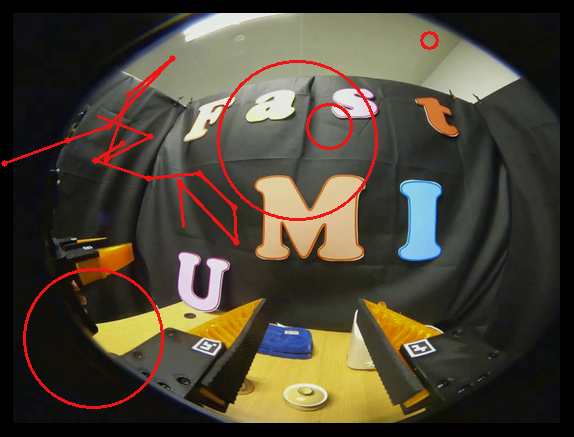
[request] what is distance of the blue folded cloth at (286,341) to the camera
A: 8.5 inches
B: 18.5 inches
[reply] B
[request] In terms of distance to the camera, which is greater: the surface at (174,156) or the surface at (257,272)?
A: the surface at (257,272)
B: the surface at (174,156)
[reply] B
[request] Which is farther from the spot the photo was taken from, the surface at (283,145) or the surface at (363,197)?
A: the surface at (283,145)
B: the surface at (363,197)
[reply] A
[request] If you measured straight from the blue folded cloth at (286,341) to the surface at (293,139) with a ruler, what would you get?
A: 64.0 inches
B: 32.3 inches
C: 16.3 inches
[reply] B
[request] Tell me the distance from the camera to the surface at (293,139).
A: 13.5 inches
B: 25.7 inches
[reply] B
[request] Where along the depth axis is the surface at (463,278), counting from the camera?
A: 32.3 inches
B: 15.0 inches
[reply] B
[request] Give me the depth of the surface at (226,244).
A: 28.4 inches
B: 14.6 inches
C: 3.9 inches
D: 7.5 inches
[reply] A
